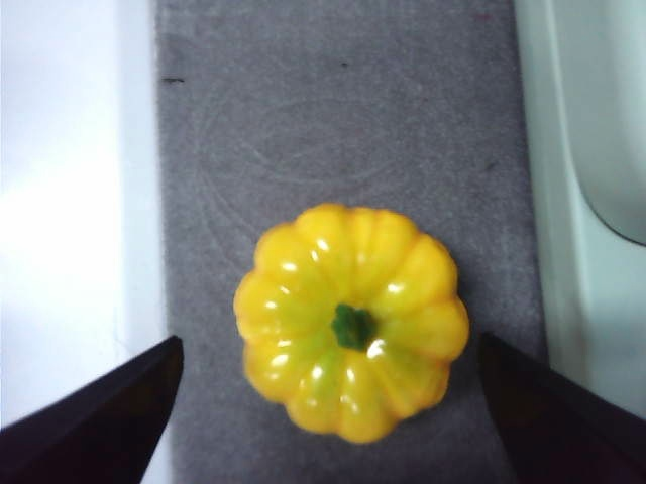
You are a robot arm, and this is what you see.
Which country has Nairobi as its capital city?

Kenya

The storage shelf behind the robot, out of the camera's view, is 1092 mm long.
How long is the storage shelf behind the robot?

1092 mm

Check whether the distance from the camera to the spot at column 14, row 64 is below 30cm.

Yes

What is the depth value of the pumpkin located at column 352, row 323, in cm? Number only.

13.7

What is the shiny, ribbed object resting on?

It is resting on a flat grey surface.

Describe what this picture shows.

A shiny yellow pumpkin with a green stem sits on a grey surface between two dark gripper fingers, with a white area on the left and a pale rounded object on the right.

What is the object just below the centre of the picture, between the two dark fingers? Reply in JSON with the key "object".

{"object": "pumpkin"}

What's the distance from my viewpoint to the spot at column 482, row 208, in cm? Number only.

19.6

